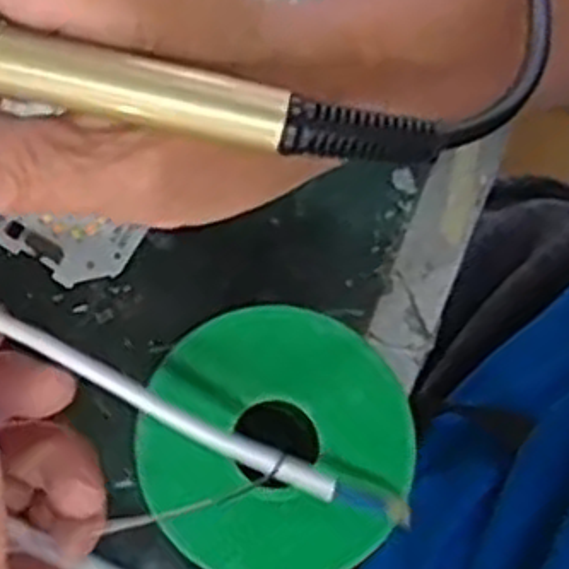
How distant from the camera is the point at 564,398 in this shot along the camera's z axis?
408 millimetres

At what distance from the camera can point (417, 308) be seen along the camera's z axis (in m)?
0.35

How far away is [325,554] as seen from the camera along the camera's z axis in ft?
0.85

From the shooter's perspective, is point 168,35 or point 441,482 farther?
point 441,482

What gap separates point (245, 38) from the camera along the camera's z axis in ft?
0.75

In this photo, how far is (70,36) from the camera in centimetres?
21.1

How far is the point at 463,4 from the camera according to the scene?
10.65 inches

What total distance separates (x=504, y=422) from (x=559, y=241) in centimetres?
11.8

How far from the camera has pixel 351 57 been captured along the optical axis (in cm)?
25.3

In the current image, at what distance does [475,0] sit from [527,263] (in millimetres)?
246

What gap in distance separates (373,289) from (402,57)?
0.10 metres

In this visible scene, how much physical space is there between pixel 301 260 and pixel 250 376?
0.08 metres

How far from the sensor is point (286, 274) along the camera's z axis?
1.132 ft

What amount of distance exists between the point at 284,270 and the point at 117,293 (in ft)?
0.18

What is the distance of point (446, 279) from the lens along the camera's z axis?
13.81 inches

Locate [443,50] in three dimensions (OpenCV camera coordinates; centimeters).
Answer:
(3.8, -5.7, 26.7)

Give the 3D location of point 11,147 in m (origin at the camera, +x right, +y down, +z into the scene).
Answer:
(-0.056, -0.028, 0.217)

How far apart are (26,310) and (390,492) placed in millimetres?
129

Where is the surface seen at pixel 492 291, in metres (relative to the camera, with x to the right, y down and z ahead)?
(0.092, 0.003, 0.494)
